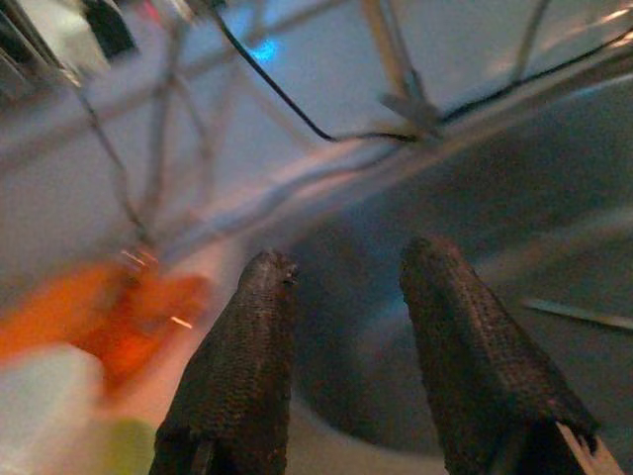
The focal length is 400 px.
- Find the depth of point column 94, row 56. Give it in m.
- Somewhere near 0.431 metres.
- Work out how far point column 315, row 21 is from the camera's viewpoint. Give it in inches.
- I'd estimate 18.5 inches.
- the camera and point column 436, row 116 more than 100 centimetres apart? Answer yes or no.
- no
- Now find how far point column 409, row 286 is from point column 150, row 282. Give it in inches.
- Looks like 14.6 inches.
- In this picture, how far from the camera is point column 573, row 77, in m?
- I'd say 0.483 metres.
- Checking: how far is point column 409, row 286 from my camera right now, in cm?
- 9.2 centimetres, roughly.
